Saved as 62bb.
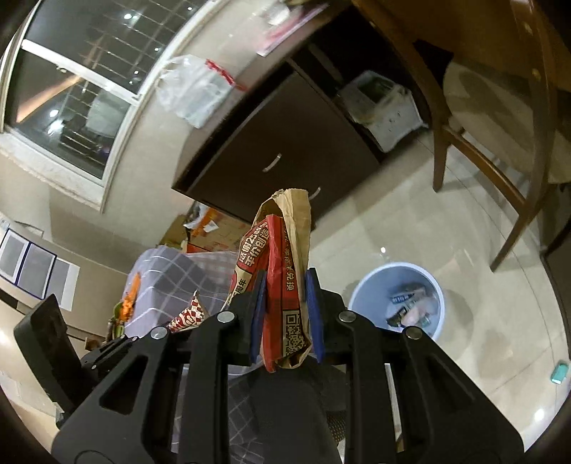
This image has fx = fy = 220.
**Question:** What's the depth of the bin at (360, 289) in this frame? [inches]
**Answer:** 20.1 inches

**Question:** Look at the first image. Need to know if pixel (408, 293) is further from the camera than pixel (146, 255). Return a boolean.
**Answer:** true

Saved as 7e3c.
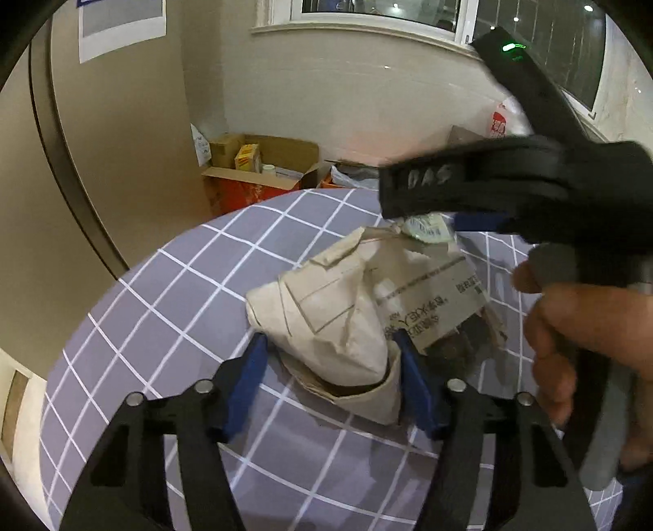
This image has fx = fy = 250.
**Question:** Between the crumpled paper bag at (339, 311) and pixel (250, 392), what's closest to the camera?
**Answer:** pixel (250, 392)

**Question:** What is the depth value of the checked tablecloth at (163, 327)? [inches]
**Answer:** 4.9 inches

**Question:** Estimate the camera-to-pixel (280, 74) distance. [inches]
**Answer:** 30.3 inches

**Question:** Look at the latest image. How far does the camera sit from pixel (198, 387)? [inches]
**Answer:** 2.8 inches

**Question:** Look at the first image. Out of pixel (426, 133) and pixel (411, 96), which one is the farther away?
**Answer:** pixel (426, 133)

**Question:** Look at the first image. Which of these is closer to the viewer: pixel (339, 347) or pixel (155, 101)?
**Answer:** pixel (339, 347)

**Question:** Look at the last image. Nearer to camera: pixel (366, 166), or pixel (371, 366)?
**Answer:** pixel (371, 366)

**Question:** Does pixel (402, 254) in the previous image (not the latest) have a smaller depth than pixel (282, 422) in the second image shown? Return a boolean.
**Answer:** false

